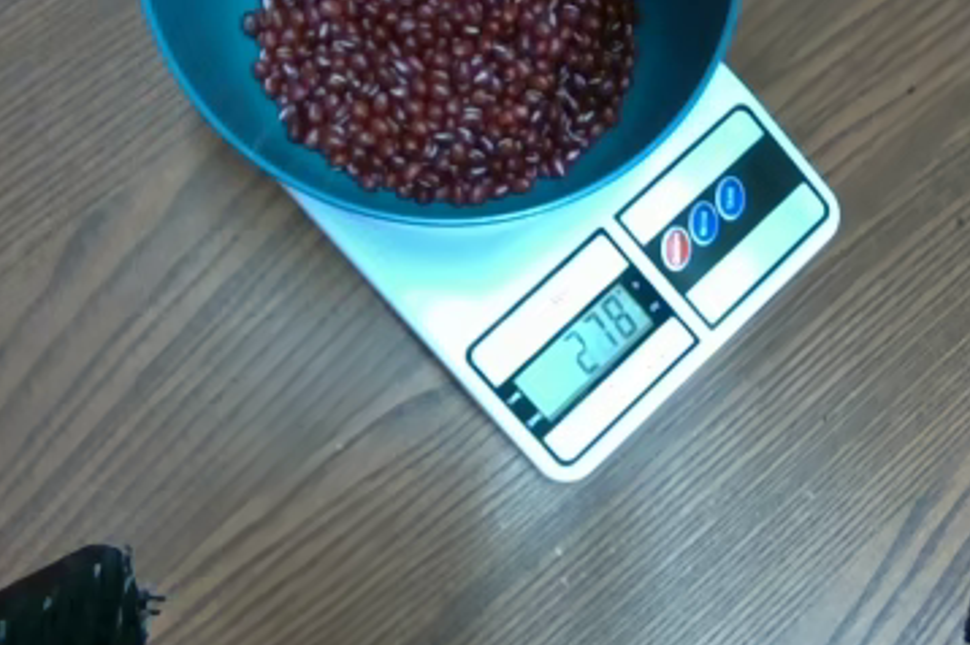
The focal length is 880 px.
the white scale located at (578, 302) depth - 12 in
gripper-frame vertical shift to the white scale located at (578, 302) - down: 3 in
